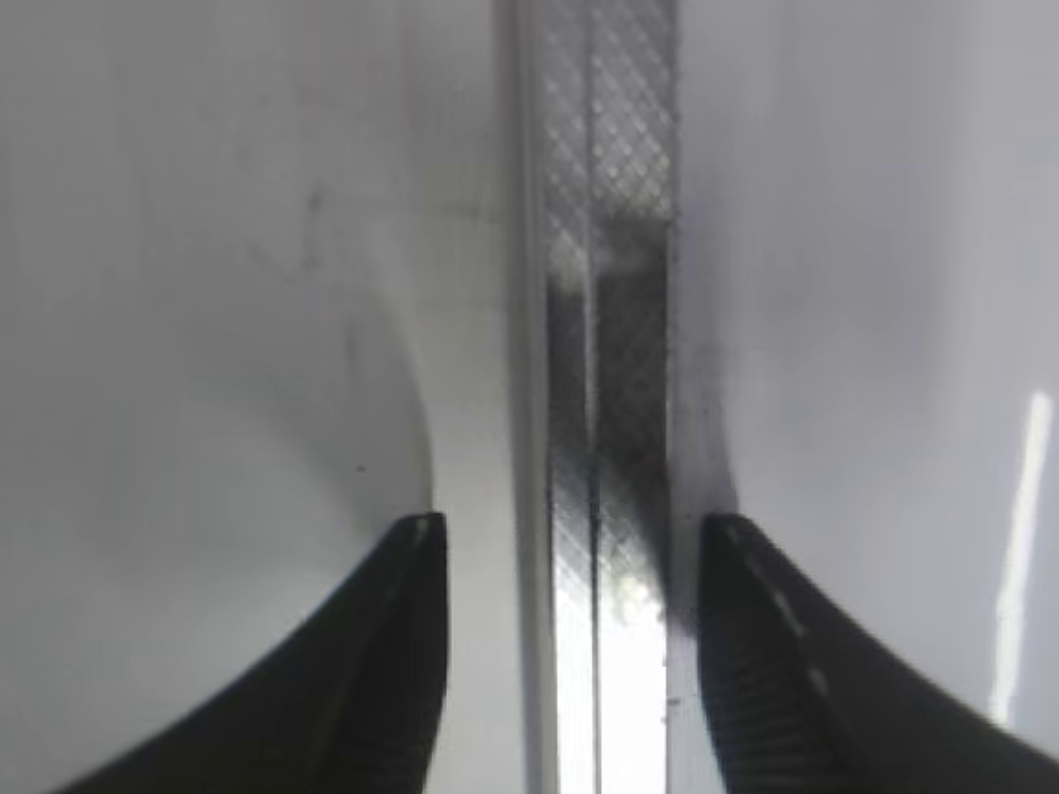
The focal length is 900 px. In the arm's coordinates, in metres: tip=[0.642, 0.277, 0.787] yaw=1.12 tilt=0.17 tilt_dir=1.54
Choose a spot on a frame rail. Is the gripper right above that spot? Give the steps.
Frame rail: at (602, 298)
Where the gripper would land: (557, 574)
Offset right in the picture: about 0.005 m
Offset up in the picture: about 0.037 m
Picture right, in the arm's axes = (cos(yaw), sin(yaw)) = (cos(1.12), sin(1.12)) = (0.436, 0.900)
Picture up, in the arm's axes = (-sin(yaw), cos(yaw)) = (-0.900, 0.436)
Move = offset right * picture right + offset up * picture up = 0.005 * (0.436, 0.900) + 0.037 * (-0.900, 0.436) = (-0.031, 0.021) m
Goal = tip + move = (0.642, 0.277) + (-0.031, 0.021) = (0.611, 0.298) m
Distance to move = sqrt((-0.031)^2 + 0.021^2) = 0.037 m
Lined up (within 0.02 m)? 0.037 >= 0.02, so no
